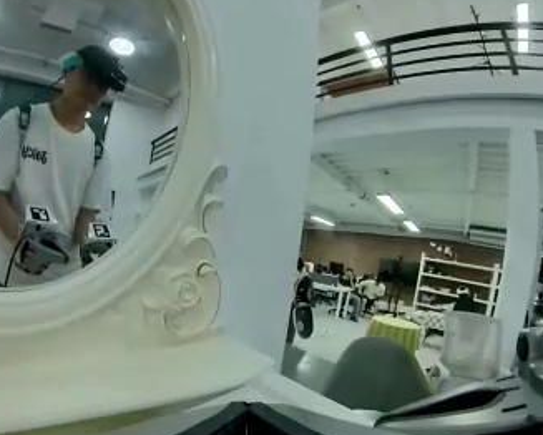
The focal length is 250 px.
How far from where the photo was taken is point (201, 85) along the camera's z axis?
41.9 cm

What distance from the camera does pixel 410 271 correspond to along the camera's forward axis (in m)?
4.921

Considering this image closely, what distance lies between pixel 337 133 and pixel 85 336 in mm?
2942

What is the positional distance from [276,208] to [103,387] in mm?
512

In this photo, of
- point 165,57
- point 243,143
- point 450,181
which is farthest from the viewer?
point 450,181

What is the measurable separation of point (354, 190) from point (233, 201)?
13.348ft

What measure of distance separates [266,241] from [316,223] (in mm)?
4496

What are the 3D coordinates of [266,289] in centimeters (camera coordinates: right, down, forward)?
(-1.1, 17.5, 59.2)

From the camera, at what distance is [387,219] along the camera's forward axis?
496.5 cm

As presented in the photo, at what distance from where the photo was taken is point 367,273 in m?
4.999

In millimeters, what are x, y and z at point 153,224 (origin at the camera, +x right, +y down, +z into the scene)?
(-171, 6, 343)

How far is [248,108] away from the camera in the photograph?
1.741ft

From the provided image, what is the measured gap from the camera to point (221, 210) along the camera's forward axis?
17.55 inches

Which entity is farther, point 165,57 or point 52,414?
point 165,57

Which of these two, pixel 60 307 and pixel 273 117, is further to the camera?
pixel 273 117

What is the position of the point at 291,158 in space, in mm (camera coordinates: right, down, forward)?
(53, -156, 675)

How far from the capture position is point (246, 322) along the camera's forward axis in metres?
0.531

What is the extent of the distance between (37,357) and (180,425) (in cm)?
30.8

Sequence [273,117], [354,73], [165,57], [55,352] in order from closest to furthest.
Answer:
1. [55,352]
2. [165,57]
3. [273,117]
4. [354,73]

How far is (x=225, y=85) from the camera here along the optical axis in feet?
1.548

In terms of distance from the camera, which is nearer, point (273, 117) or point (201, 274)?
point (201, 274)

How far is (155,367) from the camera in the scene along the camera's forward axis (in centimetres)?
28.3

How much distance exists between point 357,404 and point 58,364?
87.3 cm
